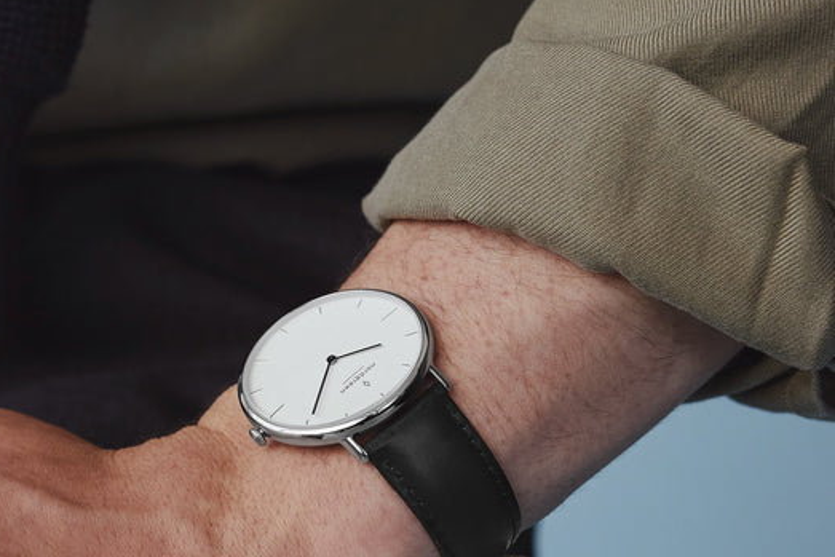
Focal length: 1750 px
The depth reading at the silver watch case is thirty-one centimetres.
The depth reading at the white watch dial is thirty-three centimetres.
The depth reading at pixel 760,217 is thirty-two centimetres.
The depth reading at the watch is thirty-two centimetres.
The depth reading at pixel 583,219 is thirty-two centimetres.
